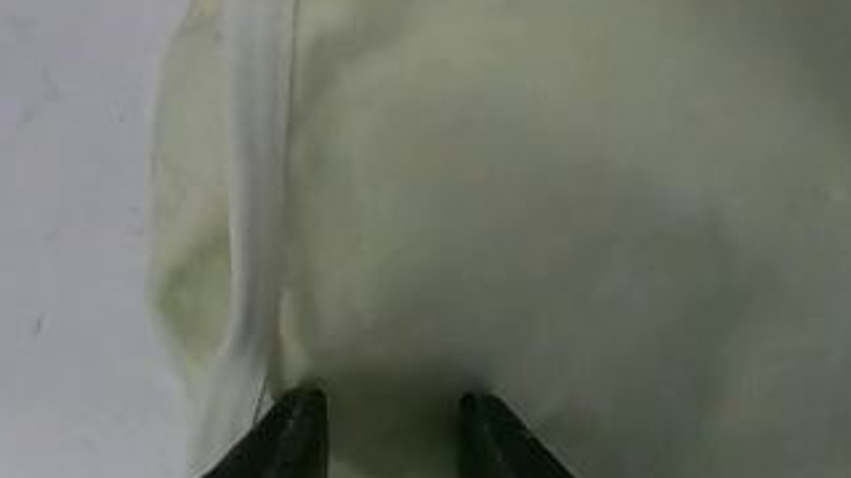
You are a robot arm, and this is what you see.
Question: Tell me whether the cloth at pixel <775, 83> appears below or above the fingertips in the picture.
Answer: above

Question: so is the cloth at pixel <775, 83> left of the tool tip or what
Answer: no

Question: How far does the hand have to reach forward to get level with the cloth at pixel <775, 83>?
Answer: 0.01 meters

